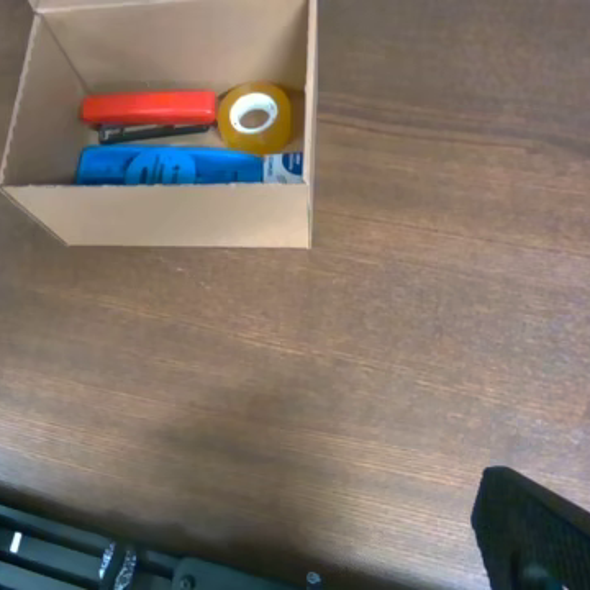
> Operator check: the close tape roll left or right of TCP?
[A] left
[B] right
B
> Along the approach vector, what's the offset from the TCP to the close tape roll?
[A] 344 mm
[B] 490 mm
A
